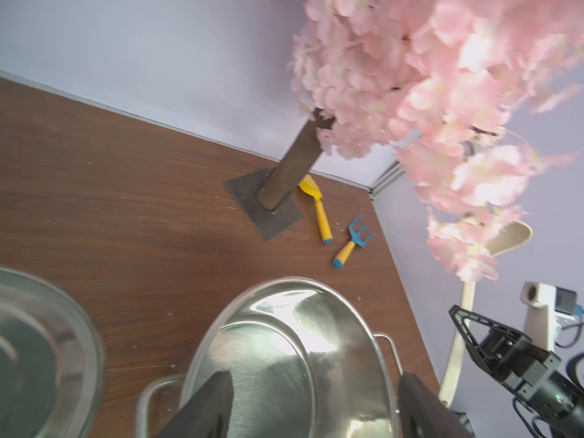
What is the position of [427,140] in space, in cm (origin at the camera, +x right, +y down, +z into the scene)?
(12.4, -6.7, 21.7)

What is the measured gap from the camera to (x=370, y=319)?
0.593m

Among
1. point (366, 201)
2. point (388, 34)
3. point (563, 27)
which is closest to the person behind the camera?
point (563, 27)

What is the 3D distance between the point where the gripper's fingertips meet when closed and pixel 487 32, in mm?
237

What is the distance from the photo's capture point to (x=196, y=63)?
1.569 feet

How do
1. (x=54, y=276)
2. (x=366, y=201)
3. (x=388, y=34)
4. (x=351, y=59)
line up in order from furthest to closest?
(x=366, y=201), (x=54, y=276), (x=351, y=59), (x=388, y=34)

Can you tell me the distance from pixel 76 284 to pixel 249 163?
0.396 meters

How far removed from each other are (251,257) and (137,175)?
24.7cm

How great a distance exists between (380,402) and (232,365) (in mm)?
221

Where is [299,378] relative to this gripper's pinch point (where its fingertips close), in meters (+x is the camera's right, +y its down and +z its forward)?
(0.005, 0.201, 0.316)

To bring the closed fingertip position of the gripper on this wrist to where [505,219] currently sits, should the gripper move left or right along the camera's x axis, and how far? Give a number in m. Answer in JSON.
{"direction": "right", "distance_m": 0.189}

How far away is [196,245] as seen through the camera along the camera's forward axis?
45.4cm

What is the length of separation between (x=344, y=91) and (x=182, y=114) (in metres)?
0.387

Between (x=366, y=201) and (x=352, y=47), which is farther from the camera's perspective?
(x=366, y=201)

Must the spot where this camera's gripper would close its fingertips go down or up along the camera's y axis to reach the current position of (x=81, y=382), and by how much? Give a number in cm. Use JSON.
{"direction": "down", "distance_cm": 12.0}

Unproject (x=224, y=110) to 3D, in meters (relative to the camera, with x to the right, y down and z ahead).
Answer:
(-0.145, -0.220, 0.558)

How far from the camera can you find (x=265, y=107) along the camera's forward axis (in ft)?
1.885

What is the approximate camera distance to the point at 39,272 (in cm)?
32.9

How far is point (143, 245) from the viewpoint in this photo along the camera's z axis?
1.340 ft

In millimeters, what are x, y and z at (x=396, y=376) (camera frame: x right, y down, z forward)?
(245, 346, 540)

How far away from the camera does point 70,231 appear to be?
371 millimetres

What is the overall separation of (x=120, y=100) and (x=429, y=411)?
61.2cm

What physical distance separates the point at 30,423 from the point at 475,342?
0.519m

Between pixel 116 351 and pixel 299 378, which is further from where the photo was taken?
pixel 299 378

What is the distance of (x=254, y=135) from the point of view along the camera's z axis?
0.623 m

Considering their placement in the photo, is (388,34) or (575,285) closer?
(388,34)

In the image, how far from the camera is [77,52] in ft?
1.402
